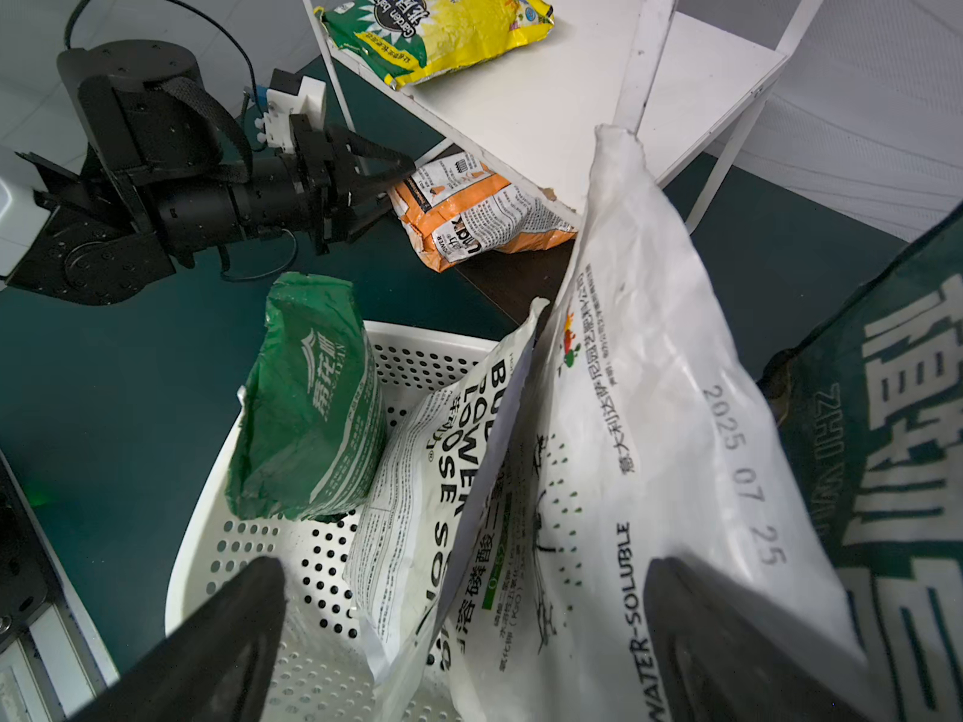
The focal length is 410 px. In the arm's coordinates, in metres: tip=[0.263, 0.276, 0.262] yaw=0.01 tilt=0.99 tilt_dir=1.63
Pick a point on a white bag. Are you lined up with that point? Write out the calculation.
White bag: at (644, 470)
Going straight down, the gripper lands at: (472, 595)
Error right in the image ≈ 0.050 m
Error up in the image ≈ 0.026 m
Image right, in the arm's axes = (cos(yaw), sin(yaw)) = (cos(0.01), sin(0.01)) = (1.000, 0.010)
Image up, in the arm's axes = (-sin(yaw), cos(yaw)) = (-0.010, 1.000)
Move = error right · image right + error up · image up = 0.050 · (1.000, 0.010) + 0.026 · (-0.010, 1.000) = (0.050, 0.026) m
Goal = tip + move = (0.263, 0.276) + (0.050, 0.026) = (0.313, 0.302) m
Length of the move = √(0.050² + 0.026²) = 0.056 m
Lined up (within 0.02 m)? 0.056 ≥ 0.02, so no
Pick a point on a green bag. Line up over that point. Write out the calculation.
Green bag: at (310, 442)
Going straight down, the gripper lands at: (472, 595)
Error right in the image ≈ -0.083 m
Error up in the image ≈ 0.065 m
Image right, in the arm's axes = (cos(yaw), sin(yaw)) = (cos(0.01), sin(0.01)) = (1.000, 0.010)
Image up, in the arm's axes = (-sin(yaw), cos(yaw)) = (-0.010, 1.000)
Move = error right · image right + error up · image up = -0.083 · (1.000, 0.010) + 0.065 · (-0.010, 1.000) = (-0.084, 0.064) m
Goal = tip + move = (0.263, 0.276) + (-0.084, 0.064) = (0.179, 0.340) m
Length of the move = √((-0.084)² + 0.064²) = 0.106 m
Lined up before the move (within 0.02 m)? 0.106 ≥ 0.02, so no
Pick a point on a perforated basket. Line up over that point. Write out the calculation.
Perforated basket: at (322, 680)
Going straight down, the gripper lands at: (472, 595)
Error right in the image ≈ -0.103 m
Error up in the image ≈ -0.045 m
Image right, in the arm's axes = (cos(yaw), sin(yaw)) = (cos(0.01), sin(0.01)) = (1.000, 0.010)
Image up, in the arm's axes = (-sin(yaw), cos(yaw)) = (-0.010, 1.000)
Move = error right · image right + error up · image up = -0.103 · (1.000, 0.010) + (-0.045) · (-0.010, 1.000) = (-0.103, -0.046) m
Goal = tip + move = (0.263, 0.276) + (-0.103, -0.046) = (0.160, 0.230) m
Length of the move = √((-0.103)² + (-0.046)²) = 0.113 m
Lined up before the move (within 0.02 m)? 0.113 ≥ 0.02, so no
